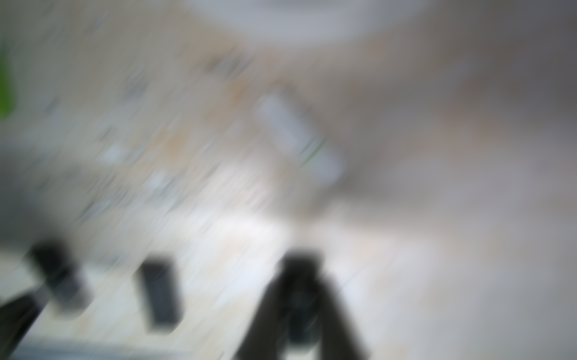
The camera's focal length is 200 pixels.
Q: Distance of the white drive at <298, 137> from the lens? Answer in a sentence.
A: Relative to the camera, the white drive at <298, 137> sits at a depth of 115 mm.
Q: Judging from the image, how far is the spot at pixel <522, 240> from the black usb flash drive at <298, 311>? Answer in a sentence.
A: From the spot at pixel <522, 240> to the black usb flash drive at <298, 311> it is 166 mm.
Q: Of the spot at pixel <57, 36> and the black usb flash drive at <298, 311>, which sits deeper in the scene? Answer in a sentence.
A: In terms of distance to the camera, between the spot at pixel <57, 36> and the black usb flash drive at <298, 311> the larger belongs to the spot at pixel <57, 36>.
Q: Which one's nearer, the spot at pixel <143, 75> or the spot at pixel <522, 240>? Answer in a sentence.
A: When the spot at pixel <143, 75> and the spot at pixel <522, 240> are compared by distance to the camera, the closer is the spot at pixel <143, 75>.
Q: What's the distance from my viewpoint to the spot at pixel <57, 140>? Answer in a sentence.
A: From the lens, the spot at pixel <57, 140> is about 120 mm away.
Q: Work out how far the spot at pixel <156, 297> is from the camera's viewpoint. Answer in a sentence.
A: The spot at pixel <156, 297> is at a depth of 146 mm.
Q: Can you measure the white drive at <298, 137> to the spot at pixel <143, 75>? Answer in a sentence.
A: The 3D distance between the white drive at <298, 137> and the spot at pixel <143, 75> comes to 89 mm.
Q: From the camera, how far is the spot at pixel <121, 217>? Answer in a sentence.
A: The spot at pixel <121, 217> lies at roughly 135 mm from the camera.
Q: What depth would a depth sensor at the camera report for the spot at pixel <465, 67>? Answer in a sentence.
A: Measured from the camera, the spot at pixel <465, 67> is 105 mm away.
